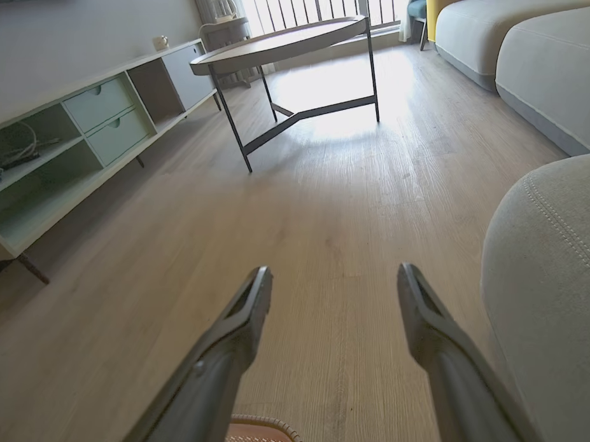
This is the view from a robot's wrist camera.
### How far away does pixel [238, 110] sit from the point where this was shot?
7.8 ft

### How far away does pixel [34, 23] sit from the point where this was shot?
5.1 ft

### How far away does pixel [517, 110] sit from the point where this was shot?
3.7 ft

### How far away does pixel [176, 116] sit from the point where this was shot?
6.6 ft

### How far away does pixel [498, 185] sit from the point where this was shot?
2.9 ft

